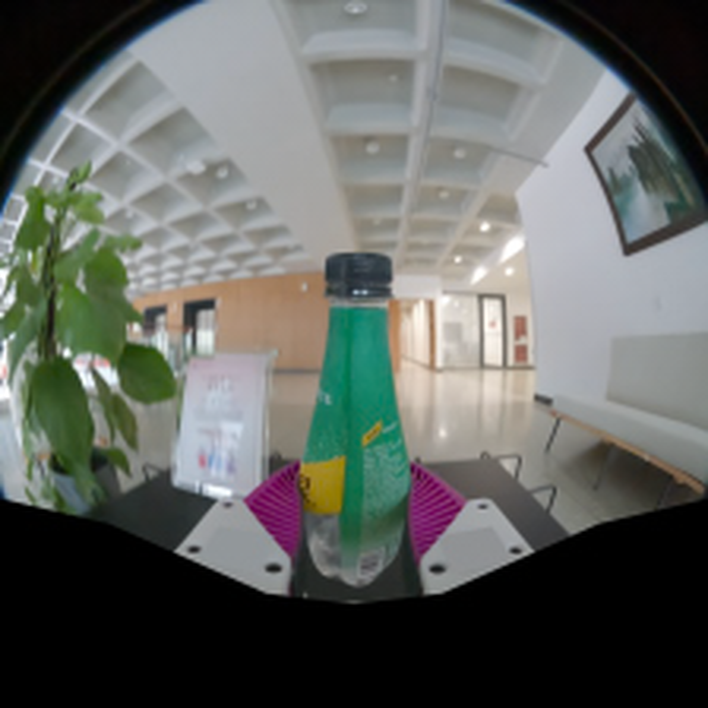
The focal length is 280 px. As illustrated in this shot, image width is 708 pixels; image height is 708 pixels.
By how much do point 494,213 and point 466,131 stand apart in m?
2.439

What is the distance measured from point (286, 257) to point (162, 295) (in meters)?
5.093

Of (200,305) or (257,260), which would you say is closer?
(257,260)

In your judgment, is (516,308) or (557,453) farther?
(516,308)

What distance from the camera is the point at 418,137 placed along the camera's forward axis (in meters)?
2.252

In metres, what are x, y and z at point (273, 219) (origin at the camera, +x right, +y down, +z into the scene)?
(-1.472, -2.426, 4.460)

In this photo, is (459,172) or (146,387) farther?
(459,172)

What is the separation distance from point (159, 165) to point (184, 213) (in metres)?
1.443

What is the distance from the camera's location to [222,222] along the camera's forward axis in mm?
4129

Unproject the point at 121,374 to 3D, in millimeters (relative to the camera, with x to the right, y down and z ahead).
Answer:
(-639, 59, 548)

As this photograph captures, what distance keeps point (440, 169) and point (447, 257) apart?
11.172ft

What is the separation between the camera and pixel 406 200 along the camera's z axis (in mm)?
3751

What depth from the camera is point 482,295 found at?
7248 millimetres

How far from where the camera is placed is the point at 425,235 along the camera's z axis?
5283 mm

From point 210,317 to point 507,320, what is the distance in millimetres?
8812

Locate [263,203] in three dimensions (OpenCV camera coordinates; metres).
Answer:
(-1.566, -2.585, 4.101)

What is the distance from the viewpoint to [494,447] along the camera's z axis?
5.938 feet

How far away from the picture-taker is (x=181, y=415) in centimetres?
53.4

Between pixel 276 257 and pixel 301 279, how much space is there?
1.304 meters

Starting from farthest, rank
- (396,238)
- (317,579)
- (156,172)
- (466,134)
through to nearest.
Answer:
1. (396,238)
2. (156,172)
3. (466,134)
4. (317,579)

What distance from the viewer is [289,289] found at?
7561mm

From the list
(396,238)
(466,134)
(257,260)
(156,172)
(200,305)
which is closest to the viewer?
(466,134)

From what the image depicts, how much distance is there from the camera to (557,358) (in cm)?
244.9
